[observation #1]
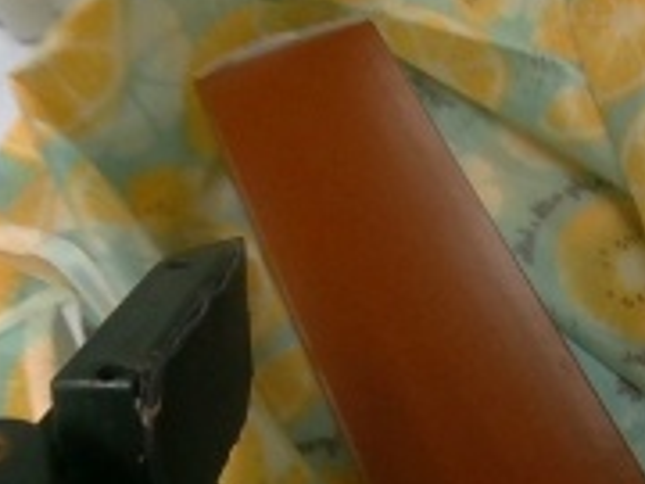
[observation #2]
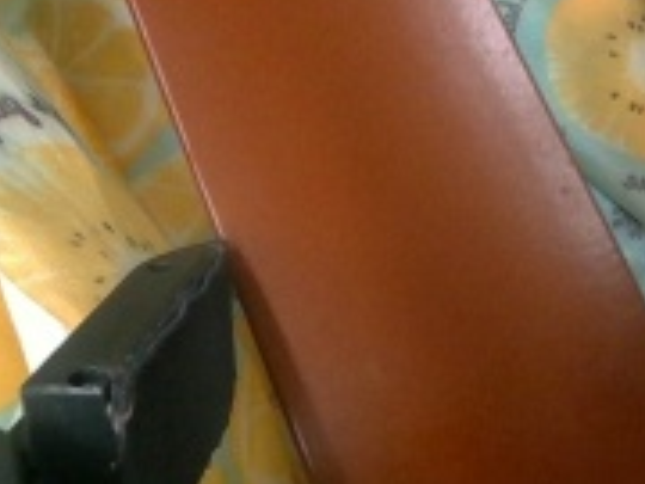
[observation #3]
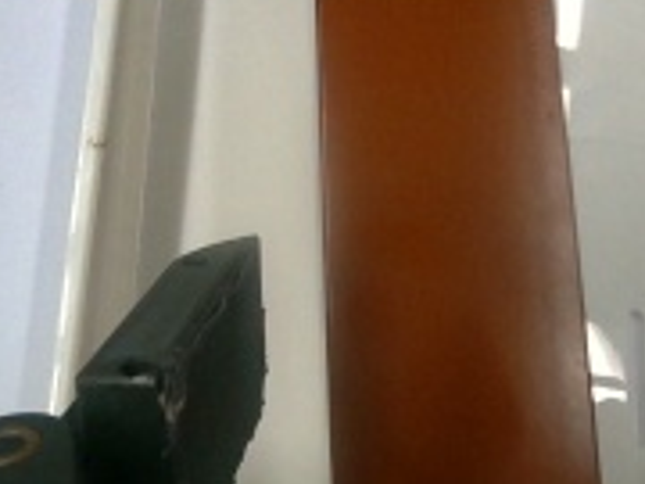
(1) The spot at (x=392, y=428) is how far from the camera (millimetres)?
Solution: 136
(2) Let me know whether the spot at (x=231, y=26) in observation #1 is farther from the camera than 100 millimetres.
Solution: Yes
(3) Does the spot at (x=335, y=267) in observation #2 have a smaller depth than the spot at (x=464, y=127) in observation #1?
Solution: Yes
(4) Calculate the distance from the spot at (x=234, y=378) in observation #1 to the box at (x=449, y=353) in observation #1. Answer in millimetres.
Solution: 69
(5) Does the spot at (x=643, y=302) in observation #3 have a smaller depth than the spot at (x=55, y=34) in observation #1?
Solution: No
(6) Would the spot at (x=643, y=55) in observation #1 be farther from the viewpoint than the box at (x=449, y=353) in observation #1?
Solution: Yes
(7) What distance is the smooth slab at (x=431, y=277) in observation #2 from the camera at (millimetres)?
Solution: 97
